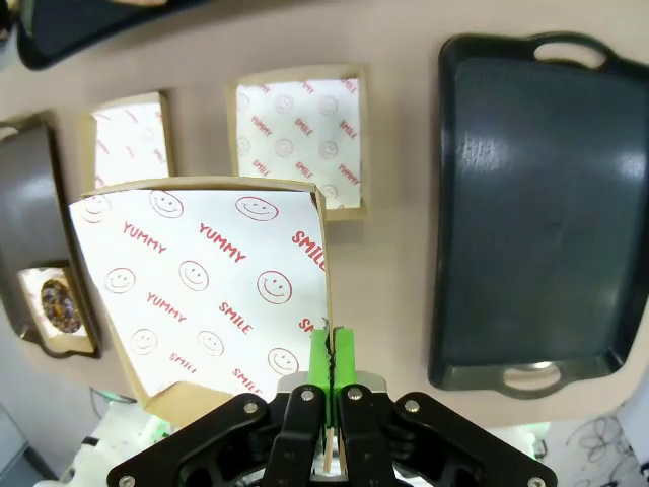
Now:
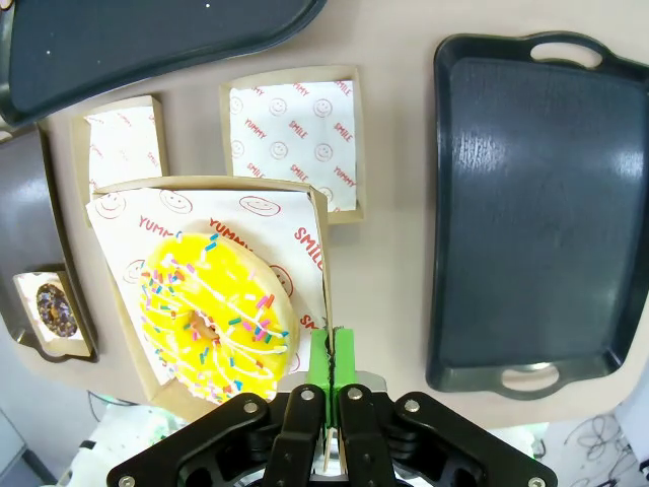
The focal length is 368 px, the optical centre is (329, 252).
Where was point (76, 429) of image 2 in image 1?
[78, 426]
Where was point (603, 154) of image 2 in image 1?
[606, 155]
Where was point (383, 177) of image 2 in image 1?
[388, 175]
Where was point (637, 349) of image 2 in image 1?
[638, 349]
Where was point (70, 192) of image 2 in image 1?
[76, 188]
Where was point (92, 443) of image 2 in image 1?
[95, 440]
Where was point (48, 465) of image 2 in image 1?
[50, 462]
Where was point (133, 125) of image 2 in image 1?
[140, 122]
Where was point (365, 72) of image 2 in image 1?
[371, 70]
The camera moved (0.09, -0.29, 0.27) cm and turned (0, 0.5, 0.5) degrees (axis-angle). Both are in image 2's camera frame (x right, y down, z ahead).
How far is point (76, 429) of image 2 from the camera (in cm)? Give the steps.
Same point in image 1: (78, 426)
Lens distortion: too large to triangulate
Depth by eye: about 202.1 cm
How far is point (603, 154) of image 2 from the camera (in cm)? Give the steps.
Same point in image 1: (606, 155)
Lens distortion: too large to triangulate
Depth by eye: about 30.4 cm
